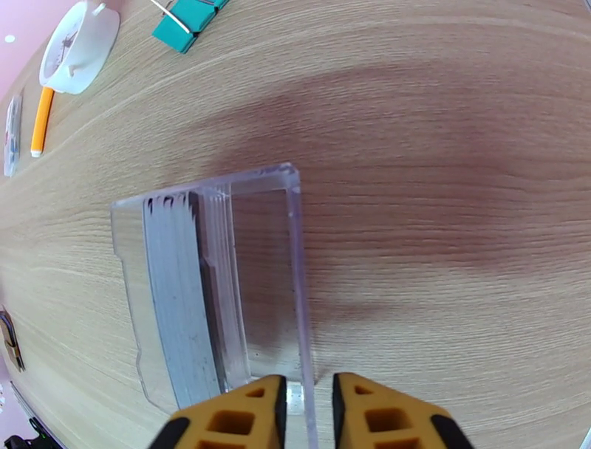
Input: How far off is the credit cards near [177, 295] from whoever took this picture, in centimetres? No need to be exact. Don't use digits.
Output: Nine centimetres
Input: Lateral offset direction of the green clip near [188, 14] relative to the TCP: left or right?
Output: Left
Input: hand lined up w/ the credit cards near [177, 295] to within 3.9 centimetres? Answer yes or no.
Output: No
Input: Which vertical way does the arm shift, in its camera's picture, to aim straight at the green clip near [188, 14]?
Output: Up
Input: how far do I still have to push forward to be even with the green clip near [188, 14]
Measure in centimetres. No need to be exact. Don't use digits.
Output: Thirteen centimetres
